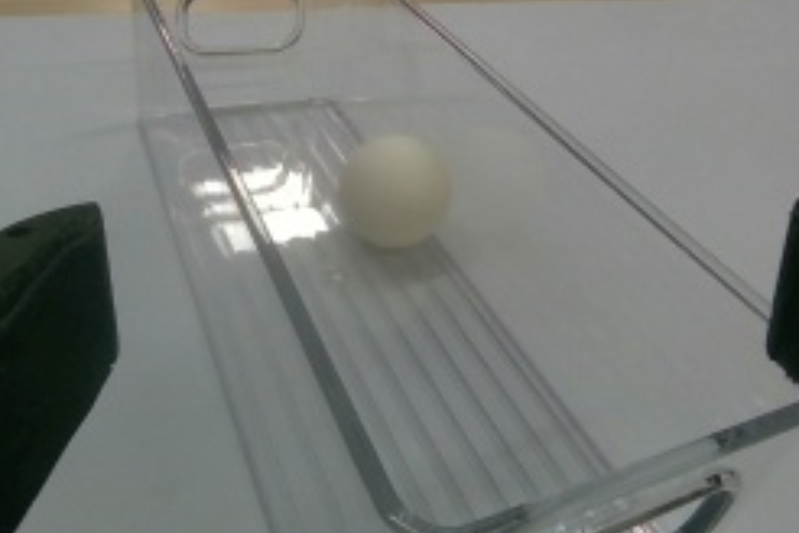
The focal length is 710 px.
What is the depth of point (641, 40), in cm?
48.5
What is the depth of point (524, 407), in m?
0.215
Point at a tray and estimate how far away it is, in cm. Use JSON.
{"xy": [511, 394], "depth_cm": 21.8}
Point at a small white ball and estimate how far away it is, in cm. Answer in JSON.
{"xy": [397, 183], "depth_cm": 25.2}
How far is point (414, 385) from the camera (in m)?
0.216
